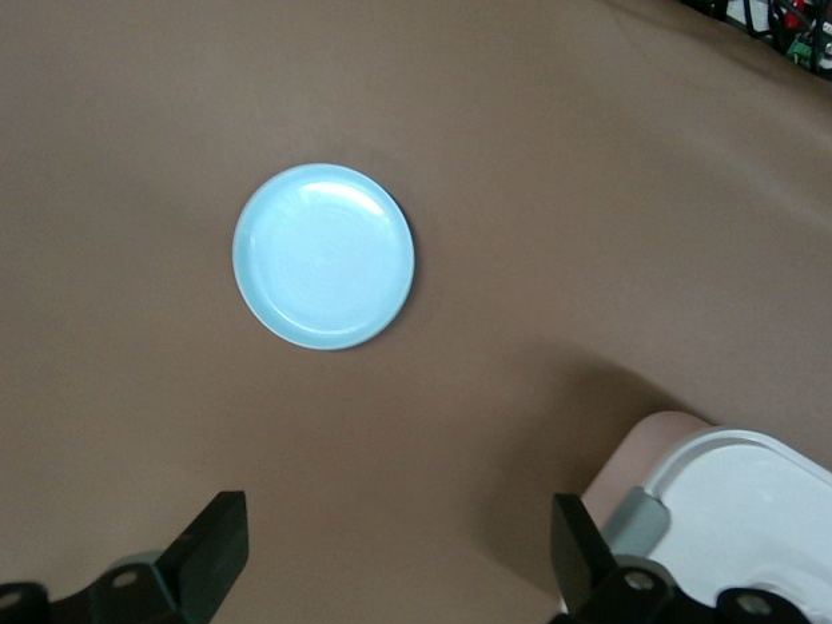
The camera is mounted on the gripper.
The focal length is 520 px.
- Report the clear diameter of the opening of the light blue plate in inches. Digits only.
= 6.8
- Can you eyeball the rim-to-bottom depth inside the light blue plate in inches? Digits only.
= 0.4
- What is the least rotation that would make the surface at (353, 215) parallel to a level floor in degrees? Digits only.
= 5
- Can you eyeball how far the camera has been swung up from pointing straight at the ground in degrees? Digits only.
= 8
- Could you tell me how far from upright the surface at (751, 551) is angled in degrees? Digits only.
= 88
